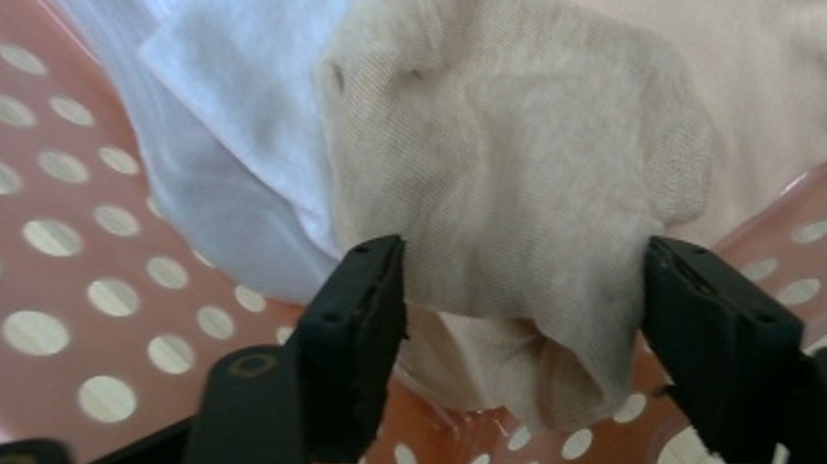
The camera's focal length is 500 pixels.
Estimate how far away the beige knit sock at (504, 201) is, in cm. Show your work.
Real span ≈ 7.0 cm
Edges: (326, 131), (640, 255)
Span in pixels = sqrt((640 - 326)^2 + (255 - 131)^2) = 338 px
Depth = focal length * real span / span in pixels = 500 * 7.0 / 338 = 10.4 cm
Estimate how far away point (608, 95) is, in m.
0.099
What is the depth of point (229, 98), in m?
0.105
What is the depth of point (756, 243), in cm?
13.2
